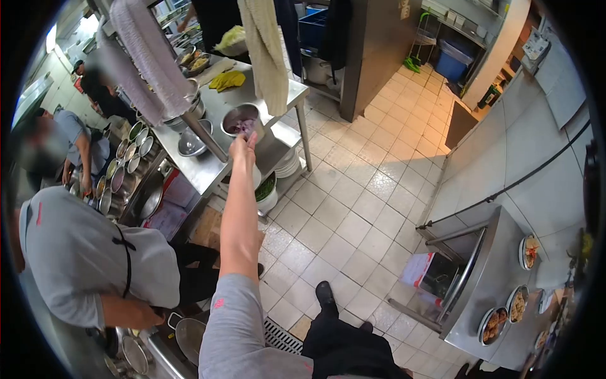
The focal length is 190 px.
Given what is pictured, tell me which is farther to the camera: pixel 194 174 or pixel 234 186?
pixel 194 174

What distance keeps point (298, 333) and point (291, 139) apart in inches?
73.08

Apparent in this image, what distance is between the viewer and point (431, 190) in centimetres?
131.3

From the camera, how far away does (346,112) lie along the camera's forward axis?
4.971ft

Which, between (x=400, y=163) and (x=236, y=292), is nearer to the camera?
(x=236, y=292)

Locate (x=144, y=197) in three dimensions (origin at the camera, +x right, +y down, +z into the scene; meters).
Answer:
(-0.964, 0.048, 0.896)

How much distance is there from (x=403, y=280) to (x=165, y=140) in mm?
1693

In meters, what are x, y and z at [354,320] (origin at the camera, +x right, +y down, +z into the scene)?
(0.347, 0.883, 1.061)

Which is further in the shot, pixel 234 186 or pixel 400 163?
pixel 400 163

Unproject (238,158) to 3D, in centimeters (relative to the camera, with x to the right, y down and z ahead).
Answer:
(-16.5, -8.0, 47.9)

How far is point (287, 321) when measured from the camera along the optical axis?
1.119m

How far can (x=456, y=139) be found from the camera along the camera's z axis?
140.0 centimetres

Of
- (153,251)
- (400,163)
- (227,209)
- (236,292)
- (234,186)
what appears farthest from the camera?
(400,163)

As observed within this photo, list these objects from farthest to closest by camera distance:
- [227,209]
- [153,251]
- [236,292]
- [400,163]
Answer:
[400,163] → [153,251] → [227,209] → [236,292]

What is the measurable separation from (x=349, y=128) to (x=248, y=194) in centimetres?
136.5

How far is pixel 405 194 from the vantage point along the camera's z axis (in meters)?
1.341

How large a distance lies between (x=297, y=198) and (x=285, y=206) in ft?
0.338

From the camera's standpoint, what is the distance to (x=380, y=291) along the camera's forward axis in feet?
3.728

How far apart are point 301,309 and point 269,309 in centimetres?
22.7

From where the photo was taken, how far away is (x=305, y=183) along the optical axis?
1.451 meters

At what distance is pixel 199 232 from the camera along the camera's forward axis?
1365 mm

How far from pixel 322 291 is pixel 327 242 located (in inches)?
13.69

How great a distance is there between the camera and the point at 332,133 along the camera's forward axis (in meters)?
1.599
